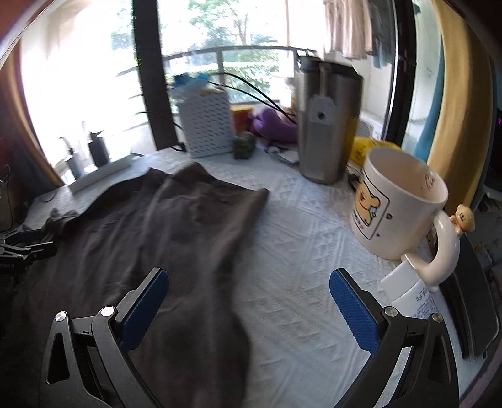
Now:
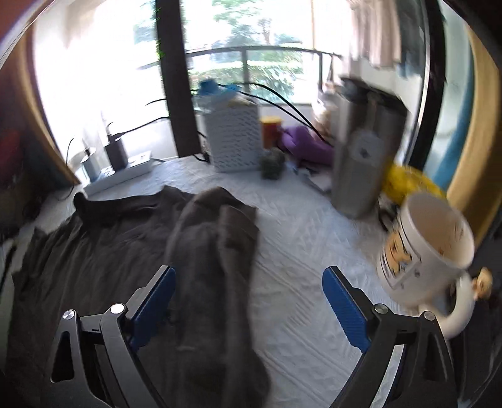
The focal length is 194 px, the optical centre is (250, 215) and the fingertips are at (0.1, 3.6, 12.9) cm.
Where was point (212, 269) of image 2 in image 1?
[186, 231]
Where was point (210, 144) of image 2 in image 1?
[185, 132]
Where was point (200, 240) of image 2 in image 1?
[175, 208]
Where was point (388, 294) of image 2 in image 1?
[365, 246]
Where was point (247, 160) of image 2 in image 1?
[219, 144]
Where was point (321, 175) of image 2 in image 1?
[289, 151]
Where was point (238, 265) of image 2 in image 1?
[212, 228]
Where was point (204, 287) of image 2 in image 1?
[179, 246]
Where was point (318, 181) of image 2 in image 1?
[287, 156]
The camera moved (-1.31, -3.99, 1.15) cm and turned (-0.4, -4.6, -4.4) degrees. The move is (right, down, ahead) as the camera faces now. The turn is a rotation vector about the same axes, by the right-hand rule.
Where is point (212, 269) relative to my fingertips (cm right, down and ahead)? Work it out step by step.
In image 1: (186, 231)
Lens distortion: small
With the camera's turn undone = (186, 231) rotated by (0.4, 4.6, 4.4) degrees = (202, 225)
Shift in y = 225 - 269 = -44 px
Pixels from centre = 225 - 215 = 10 px
Depth = (focal length * move down - pixels from centre * move ahead) / shift = (194 * (-3.99) - 10 * 1.15) / (-44) = (-774.06 - 11.5) / (-44) = -785.56 / (-44) = 17.9 cm
Right of the camera: about -3.6 cm
Down from the camera: about 5.2 cm
Offset = (right, down, depth) - fingertips = (-3.6, 5.2, 17.9) - (0.1, 3.6, 12.9) = (-3.7, 1.6, 5.0) cm
If I closed now, would that point be between the fingertips? no
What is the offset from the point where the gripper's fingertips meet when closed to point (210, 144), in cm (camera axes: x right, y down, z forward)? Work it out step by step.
In image 1: (185, 132)
Lens distortion: too large to triangulate
Depth by eye: about 30.2 cm
Right of the camera: about -6.6 cm
Down from the camera: about -11.7 cm
Offset = (right, down, depth) - fingertips = (-6.6, -11.7, 30.2) - (0.1, 3.6, 12.9) = (-6.7, -15.3, 17.3) cm
If I closed now, would that point be between the fingertips? no
